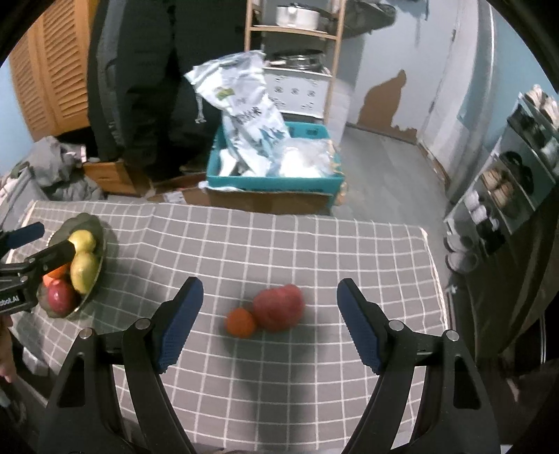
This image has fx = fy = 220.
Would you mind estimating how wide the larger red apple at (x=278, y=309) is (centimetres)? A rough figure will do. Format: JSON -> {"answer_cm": 7}
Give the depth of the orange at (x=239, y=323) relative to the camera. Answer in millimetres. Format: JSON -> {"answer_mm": 274}
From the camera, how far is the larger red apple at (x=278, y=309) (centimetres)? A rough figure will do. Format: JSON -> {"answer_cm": 26}
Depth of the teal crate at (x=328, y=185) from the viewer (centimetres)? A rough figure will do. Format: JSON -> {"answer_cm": 54}
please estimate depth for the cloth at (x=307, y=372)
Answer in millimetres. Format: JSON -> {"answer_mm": 263}
